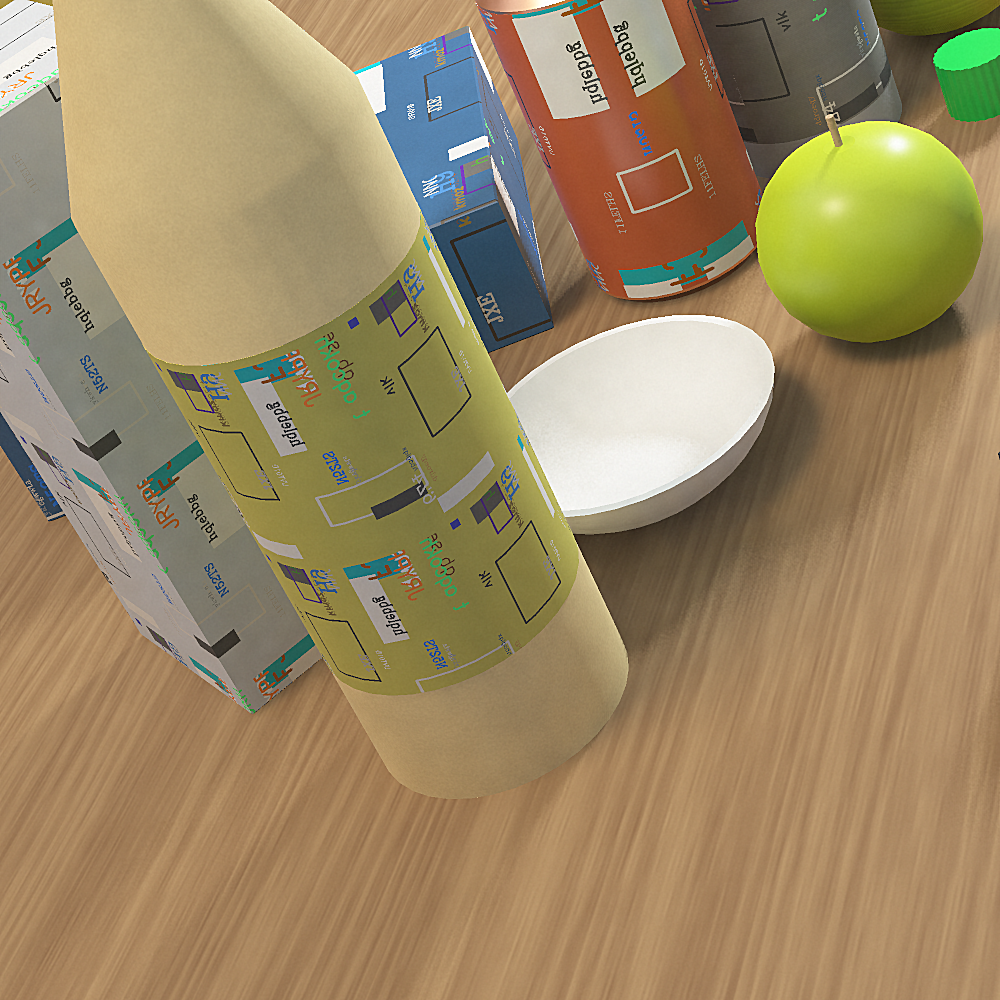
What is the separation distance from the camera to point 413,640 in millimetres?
561

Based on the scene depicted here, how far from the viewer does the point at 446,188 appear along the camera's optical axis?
2.511 ft

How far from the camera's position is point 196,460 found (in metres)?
0.626

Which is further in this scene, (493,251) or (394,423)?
(493,251)

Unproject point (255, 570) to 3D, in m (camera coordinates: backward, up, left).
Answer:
(-0.648, -0.021, 0.072)

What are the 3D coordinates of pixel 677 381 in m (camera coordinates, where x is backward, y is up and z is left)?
(-0.699, 0.038, -0.057)

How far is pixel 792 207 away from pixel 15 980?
0.318 m

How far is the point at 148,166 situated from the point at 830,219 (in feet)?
0.784

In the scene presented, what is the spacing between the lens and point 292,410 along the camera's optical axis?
520 millimetres

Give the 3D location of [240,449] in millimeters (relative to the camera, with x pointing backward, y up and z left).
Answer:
(-533, 12, 63)

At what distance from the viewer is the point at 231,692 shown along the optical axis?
66.5 centimetres

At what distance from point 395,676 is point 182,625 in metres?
0.112

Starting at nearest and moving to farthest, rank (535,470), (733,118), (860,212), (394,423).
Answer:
(394,423) → (535,470) → (860,212) → (733,118)

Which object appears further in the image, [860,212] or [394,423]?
[860,212]

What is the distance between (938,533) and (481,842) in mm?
153

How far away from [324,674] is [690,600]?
0.384ft

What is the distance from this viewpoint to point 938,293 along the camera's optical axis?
2.165 feet

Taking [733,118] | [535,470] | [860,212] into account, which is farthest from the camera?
[733,118]

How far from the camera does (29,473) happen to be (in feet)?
2.592

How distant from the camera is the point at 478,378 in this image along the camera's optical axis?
0.548m

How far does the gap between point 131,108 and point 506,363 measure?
0.295 meters

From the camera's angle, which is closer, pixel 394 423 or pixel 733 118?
pixel 394 423

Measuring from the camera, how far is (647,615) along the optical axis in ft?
2.059
